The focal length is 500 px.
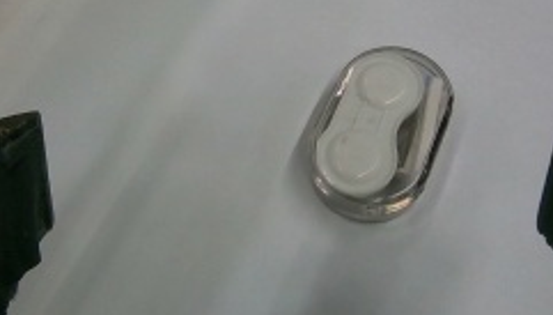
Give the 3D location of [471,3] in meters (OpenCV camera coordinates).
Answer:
(0.083, -0.066, 0.213)

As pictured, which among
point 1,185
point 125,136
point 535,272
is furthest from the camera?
point 125,136

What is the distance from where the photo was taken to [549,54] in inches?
7.94

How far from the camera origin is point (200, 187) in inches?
7.29

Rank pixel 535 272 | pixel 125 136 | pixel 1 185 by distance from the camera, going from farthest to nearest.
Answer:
pixel 125 136
pixel 535 272
pixel 1 185

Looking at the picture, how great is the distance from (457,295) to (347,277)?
0.115 feet

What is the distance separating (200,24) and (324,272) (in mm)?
117

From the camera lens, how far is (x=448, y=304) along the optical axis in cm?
16.7

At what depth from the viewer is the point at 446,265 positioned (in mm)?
171

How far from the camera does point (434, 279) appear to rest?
0.17 m

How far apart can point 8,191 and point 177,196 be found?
11.0 centimetres

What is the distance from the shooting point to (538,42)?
8.04 inches

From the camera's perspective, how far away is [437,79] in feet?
0.59

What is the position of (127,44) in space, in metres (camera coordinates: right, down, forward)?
(-0.066, -0.049, 0.212)

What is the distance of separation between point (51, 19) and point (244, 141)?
111 millimetres

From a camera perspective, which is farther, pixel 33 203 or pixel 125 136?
pixel 125 136

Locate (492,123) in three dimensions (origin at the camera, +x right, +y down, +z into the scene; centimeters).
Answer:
(8.1, -1.3, 19.1)

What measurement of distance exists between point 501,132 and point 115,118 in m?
0.15

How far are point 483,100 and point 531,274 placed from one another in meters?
0.07

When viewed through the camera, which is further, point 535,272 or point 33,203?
point 535,272

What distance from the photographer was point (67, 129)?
7.74 inches

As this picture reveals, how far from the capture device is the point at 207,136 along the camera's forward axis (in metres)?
0.19

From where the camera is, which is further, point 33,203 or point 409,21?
point 409,21
